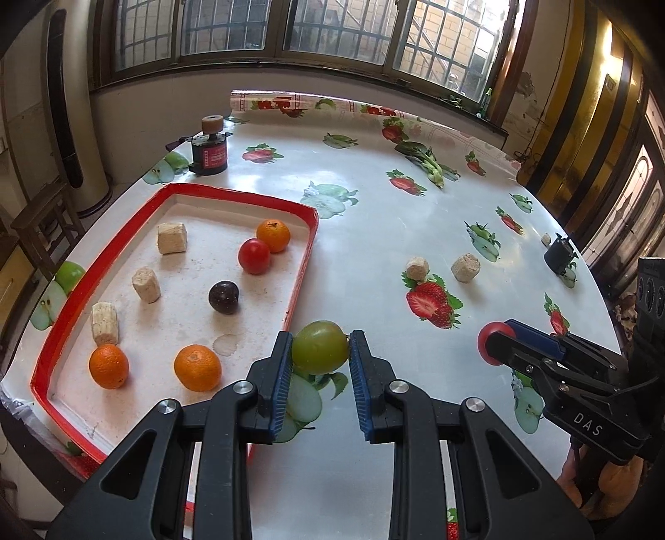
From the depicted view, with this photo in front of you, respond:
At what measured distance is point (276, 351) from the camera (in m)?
0.101

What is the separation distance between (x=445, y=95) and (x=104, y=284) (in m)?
1.610

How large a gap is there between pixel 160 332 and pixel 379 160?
0.485m

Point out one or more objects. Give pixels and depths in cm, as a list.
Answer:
- green fruit (319, 348): 11.0 cm
- red tray (301, 266): 23.6 cm

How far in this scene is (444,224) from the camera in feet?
1.201

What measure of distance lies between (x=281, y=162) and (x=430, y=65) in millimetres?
1399

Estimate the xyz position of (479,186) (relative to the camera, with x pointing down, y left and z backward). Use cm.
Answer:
(-21.4, -39.8, -52.3)

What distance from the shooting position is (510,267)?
0.332 meters

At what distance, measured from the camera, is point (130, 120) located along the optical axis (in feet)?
3.780

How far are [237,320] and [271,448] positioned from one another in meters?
0.109

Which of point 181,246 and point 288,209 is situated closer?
point 181,246

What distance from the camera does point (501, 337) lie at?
0.133 metres

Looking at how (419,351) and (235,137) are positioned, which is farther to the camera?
(235,137)

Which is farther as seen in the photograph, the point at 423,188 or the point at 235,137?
the point at 235,137

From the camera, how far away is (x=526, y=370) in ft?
0.360

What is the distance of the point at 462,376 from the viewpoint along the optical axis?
0.670 feet

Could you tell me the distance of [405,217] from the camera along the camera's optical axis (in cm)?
35.5

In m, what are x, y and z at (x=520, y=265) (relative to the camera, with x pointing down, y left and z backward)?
(-0.012, -0.348, -0.342)
